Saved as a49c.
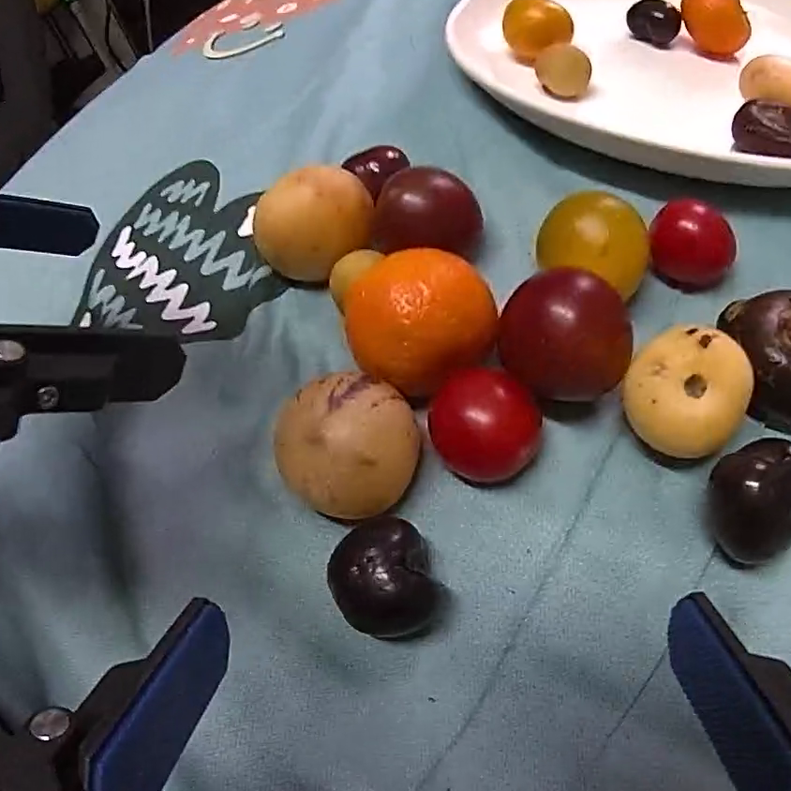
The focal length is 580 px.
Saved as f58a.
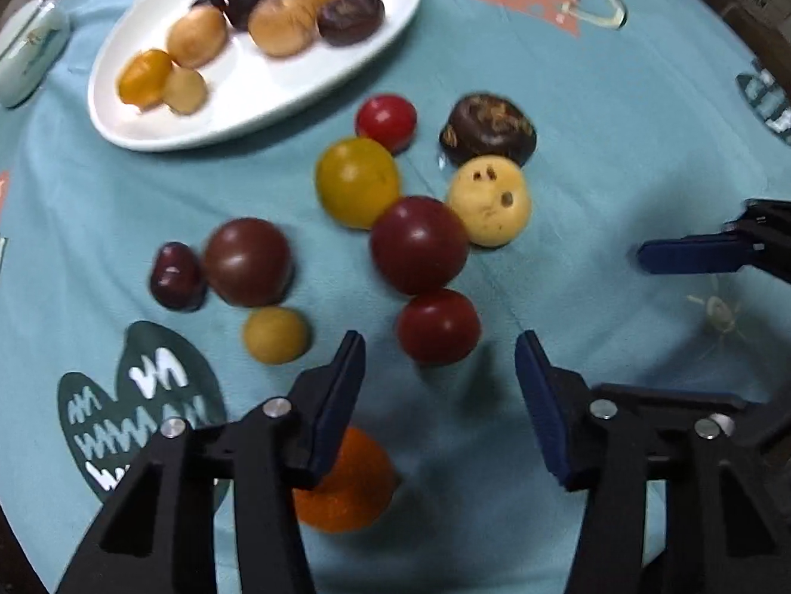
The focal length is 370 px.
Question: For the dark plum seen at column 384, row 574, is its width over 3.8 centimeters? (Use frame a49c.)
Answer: no

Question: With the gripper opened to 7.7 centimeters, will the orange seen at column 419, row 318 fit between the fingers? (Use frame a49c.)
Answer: yes

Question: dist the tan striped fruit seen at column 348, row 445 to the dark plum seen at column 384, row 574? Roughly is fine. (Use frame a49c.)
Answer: My estimate is 3 centimeters.

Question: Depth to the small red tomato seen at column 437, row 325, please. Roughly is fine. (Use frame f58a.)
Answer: 13 centimeters, roughly.

